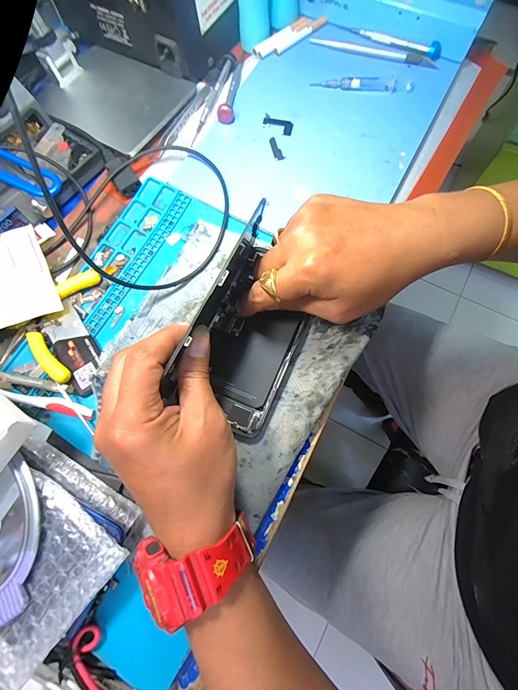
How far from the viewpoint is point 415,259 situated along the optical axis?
222 mm

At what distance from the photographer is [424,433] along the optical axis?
52.3cm

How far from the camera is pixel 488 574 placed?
32.0 cm

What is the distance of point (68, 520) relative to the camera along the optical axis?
0.218 m

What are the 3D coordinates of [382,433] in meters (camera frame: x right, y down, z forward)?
(0.389, 0.279, 1.031)

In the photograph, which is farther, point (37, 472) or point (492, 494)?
point (492, 494)

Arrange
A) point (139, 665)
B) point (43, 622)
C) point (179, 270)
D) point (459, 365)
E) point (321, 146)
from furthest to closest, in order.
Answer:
point (459, 365) → point (321, 146) → point (179, 270) → point (139, 665) → point (43, 622)

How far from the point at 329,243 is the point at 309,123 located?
225 mm

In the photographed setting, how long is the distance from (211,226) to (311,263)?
14.6 centimetres

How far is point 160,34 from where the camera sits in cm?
34.1

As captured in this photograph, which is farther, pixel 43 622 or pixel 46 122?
pixel 46 122

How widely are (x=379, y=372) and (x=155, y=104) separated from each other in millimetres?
494

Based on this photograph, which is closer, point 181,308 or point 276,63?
point 181,308

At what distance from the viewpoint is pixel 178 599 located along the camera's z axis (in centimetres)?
17.4

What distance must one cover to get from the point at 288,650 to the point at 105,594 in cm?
13.2

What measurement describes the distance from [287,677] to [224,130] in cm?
46.4

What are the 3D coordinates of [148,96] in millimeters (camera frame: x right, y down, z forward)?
(-123, -277, 364)

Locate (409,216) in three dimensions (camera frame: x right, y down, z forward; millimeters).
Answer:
(104, -88, 225)

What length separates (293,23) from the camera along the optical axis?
1.302 ft

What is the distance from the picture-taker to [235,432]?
0.258 metres

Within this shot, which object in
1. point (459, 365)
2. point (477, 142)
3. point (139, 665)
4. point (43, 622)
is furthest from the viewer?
point (477, 142)

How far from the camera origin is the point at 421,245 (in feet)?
0.721

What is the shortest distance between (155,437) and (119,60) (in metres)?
0.463
